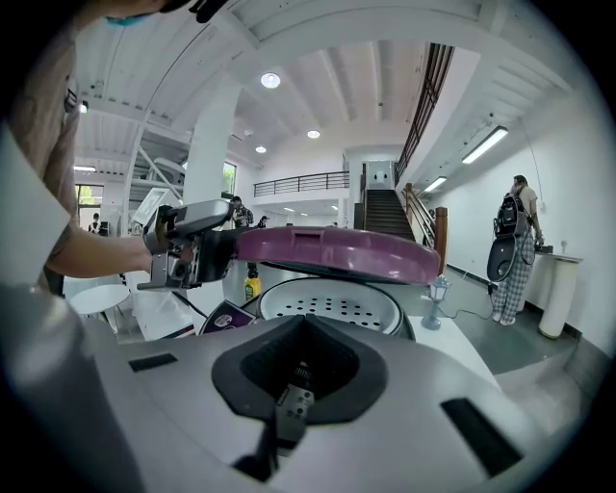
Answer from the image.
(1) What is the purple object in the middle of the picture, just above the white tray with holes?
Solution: It is a lid.
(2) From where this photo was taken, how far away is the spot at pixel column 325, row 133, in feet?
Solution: 20
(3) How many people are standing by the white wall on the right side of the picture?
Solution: One person
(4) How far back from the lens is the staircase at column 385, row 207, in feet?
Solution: 14
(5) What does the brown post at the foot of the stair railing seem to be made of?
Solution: Wood
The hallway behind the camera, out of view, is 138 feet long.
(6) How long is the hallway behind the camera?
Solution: The hallway behind the camera is 138 feet long.
